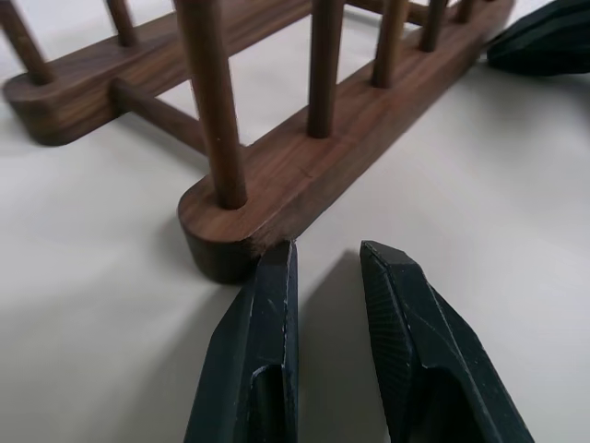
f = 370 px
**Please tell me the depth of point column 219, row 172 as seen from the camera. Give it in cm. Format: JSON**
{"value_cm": 8.6}

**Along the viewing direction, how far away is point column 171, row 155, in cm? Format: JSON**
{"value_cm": 13.8}

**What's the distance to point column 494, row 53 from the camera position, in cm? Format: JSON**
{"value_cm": 18.1}

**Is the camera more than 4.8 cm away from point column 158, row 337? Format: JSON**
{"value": true}

